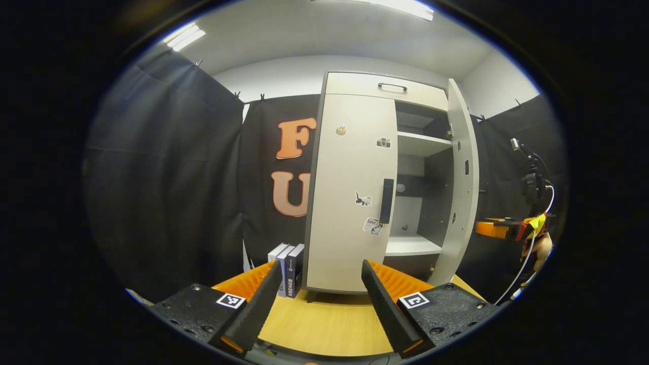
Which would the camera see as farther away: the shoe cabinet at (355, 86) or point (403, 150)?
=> Point (403, 150) is farther.
